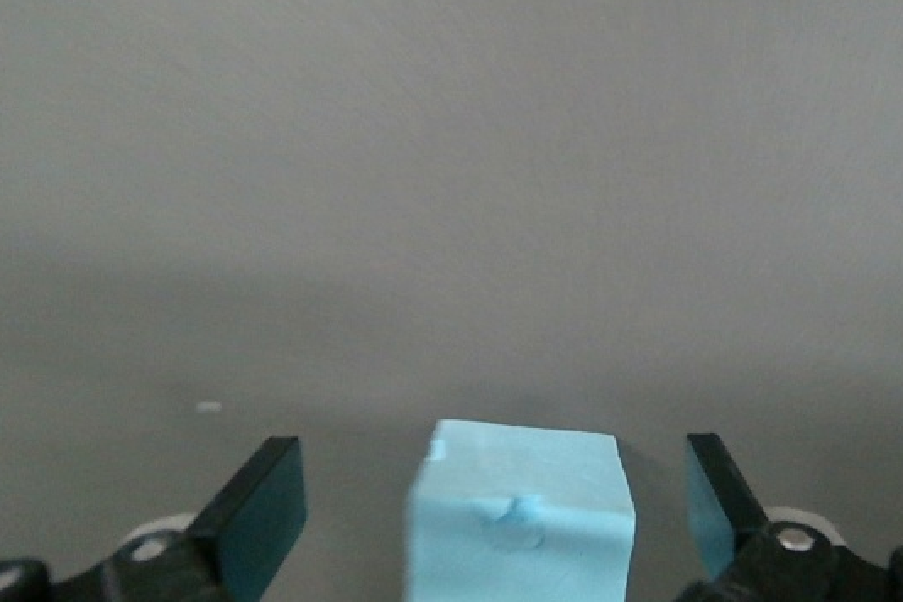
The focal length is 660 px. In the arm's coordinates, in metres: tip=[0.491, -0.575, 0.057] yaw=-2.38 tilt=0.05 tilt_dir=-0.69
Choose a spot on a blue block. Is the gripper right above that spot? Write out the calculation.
Blue block: at (518, 530)
Going straight down, the gripper lands at: (511, 395)
Offset right in the image ≈ 0.005 m
Offset up in the image ≈ -0.024 m
Image right, in the arm's axes = (cos(yaw), sin(yaw)) = (cos(-2.38), sin(-2.38)) = (-0.724, -0.690)
Image up, in the arm's axes = (-sin(yaw), cos(yaw)) = (0.690, -0.724)
Move = offset right × image right + offset up × image up = 0.005 × (-0.724, -0.690) + (-0.024) × (0.690, -0.724) = (-0.020, 0.014) m
Target = tip + move = (0.491, -0.575) + (-0.020, 0.014) = (0.471, -0.561) m
Distance to move = √((-0.020)² + 0.014²) = 0.024 m
Lined up (within 0.02 m)? 0.024 ≥ 0.02, so no
